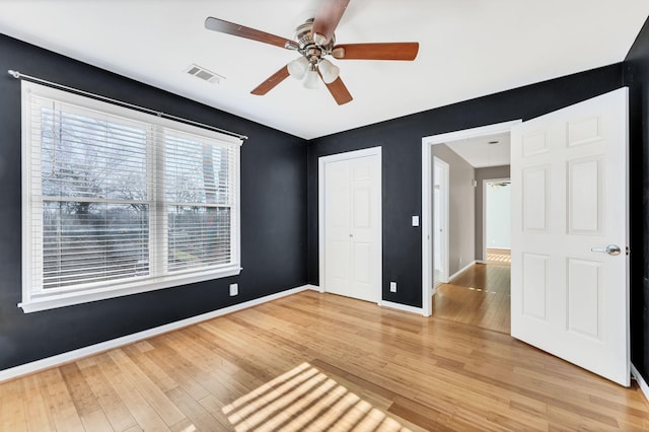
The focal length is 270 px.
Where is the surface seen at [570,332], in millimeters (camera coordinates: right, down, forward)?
(2048, 967, 2215)

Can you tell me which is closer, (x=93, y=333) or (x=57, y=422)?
(x=57, y=422)

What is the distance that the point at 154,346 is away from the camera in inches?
99.8

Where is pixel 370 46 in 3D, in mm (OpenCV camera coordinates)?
(286, -1054, 1650)

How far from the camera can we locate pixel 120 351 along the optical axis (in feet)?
7.93

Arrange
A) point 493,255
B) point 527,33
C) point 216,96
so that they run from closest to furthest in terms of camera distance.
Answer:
point 527,33, point 216,96, point 493,255

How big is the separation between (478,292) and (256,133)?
424 centimetres

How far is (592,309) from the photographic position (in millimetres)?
2088

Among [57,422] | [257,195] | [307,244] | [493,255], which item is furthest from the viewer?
[493,255]

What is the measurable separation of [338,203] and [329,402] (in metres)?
2.90

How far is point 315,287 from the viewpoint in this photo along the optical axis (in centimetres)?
452

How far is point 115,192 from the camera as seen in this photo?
97.3 inches

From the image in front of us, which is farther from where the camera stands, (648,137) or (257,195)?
(257,195)

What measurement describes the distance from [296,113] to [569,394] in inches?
142

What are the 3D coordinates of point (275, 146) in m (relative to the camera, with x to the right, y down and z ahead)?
(-0.75, -1.05, 4.03)

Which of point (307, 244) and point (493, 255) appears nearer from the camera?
point (307, 244)

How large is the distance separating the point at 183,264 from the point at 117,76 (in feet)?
6.40

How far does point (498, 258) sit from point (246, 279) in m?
7.11

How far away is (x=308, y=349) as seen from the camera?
2.49 m

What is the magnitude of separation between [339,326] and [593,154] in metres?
2.77

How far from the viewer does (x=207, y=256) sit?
321 centimetres

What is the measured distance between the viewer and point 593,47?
2061mm

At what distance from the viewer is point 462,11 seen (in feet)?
5.60
